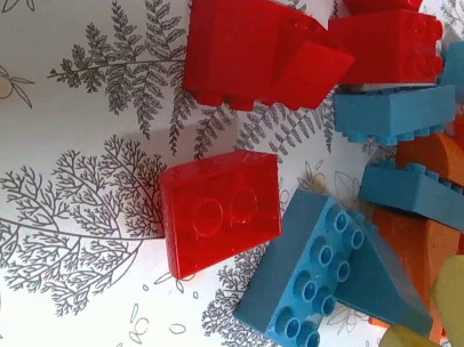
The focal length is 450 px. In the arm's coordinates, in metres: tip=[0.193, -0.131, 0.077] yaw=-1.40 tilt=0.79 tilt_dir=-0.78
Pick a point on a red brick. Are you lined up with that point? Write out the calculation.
Red brick: at (220, 211)
Going straight down, the gripper lands at: (87, 218)
Offset right in the image: about 0.039 m
Offset up in the image: about 0.000 m
Image right, in the arm's axes = (cos(yaw), sin(yaw)) = (cos(-1.40), sin(-1.40)) = (0.170, -0.985)
Image up, in the arm's axes = (-sin(yaw), cos(yaw)) = (0.985, 0.170)
Move = offset right * image right + offset up * image up = 0.039 * (0.170, -0.985) + 0.000 * (0.985, 0.170) = (0.007, -0.038) m
Target = tip + move = (0.193, -0.131) + (0.007, -0.038) = (0.200, -0.169) m
Length of the move = sqrt(0.007^2 + (-0.038)^2) = 0.039 m
Lined up (within 0.02 m)? 0.039 >= 0.02, so no
